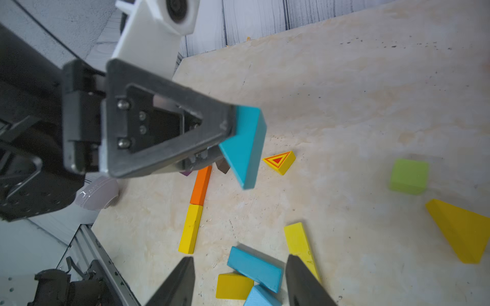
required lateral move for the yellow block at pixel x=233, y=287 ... left
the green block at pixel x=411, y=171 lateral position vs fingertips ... right 191 mm
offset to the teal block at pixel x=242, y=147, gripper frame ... left 0 mm / up 55 mm / forward 20 mm
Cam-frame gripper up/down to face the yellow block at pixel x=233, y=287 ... down
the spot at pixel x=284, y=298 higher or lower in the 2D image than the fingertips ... lower
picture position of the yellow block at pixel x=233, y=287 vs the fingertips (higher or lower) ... lower
